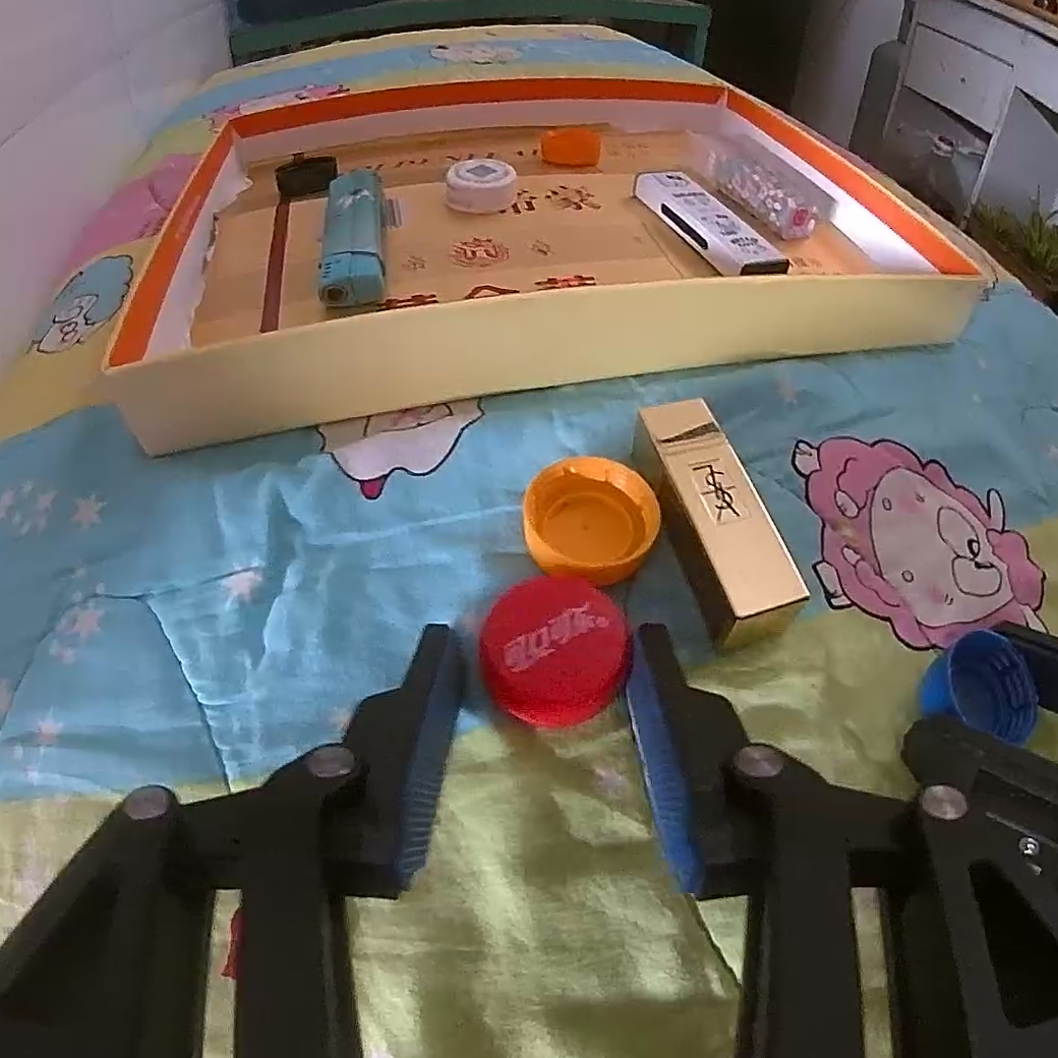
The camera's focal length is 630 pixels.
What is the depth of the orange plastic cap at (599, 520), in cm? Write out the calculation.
Real span ≈ 3.1 cm
Edge pixels: (523, 501), (658, 536)
Span in the image = √((658 - 523)² + (536 - 501)²) = 139 px
Distance = focal length · real span / span in the image = 630 · 3.1 / 139 = 14.1 cm
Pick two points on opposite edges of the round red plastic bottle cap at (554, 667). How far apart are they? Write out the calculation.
Real span ≈ 3.1 cm
Edge pixels: (554, 575), (554, 728)
Span in the image = 728 - 575 = 153 px
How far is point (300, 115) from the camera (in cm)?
27.8
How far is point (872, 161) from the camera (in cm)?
133.5
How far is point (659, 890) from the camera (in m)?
0.10
